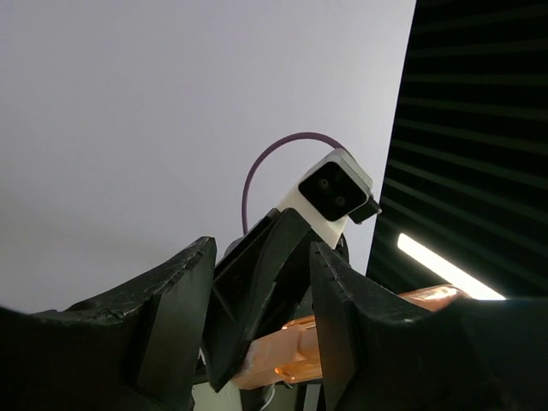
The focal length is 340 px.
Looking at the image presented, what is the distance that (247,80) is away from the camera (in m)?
0.658

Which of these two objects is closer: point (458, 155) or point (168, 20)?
point (168, 20)

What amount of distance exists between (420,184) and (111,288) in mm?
2224

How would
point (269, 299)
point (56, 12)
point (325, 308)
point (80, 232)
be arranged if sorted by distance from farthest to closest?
point (80, 232) → point (56, 12) → point (269, 299) → point (325, 308)

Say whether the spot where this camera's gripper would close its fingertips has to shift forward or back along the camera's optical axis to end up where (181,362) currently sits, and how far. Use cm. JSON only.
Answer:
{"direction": "back", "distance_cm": 4.8}

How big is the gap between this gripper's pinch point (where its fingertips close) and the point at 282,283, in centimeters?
7.6

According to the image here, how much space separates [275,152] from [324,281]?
0.643 m

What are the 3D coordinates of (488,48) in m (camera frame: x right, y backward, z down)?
(1.164, -1.806, -0.870)

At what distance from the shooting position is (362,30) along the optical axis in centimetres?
70.5

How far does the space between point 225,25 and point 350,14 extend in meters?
0.264

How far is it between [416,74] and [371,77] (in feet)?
6.118

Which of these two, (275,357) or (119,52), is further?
(119,52)

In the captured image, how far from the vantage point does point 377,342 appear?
0.051 meters

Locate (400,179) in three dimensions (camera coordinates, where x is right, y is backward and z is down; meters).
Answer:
(0.945, -2.513, -0.219)

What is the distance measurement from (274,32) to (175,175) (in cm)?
33.8

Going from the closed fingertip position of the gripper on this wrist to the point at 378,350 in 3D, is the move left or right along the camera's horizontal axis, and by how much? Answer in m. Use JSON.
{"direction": "right", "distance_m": 0.022}

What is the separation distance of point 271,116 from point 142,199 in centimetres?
31.1

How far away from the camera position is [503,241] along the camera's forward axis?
1.965 m

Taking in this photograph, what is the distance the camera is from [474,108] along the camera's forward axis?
1.944m

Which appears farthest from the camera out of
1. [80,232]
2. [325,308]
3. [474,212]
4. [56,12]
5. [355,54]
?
[474,212]

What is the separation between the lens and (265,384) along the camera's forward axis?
0.513 ft

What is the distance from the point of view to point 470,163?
2.035m

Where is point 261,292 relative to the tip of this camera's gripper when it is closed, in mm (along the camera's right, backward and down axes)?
(-1, -50, 33)

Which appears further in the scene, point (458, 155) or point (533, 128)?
point (458, 155)

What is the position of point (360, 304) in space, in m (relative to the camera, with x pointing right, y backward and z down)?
(0.020, -0.076, 0.022)

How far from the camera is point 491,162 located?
1.956 m

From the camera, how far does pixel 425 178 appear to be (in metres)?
2.336
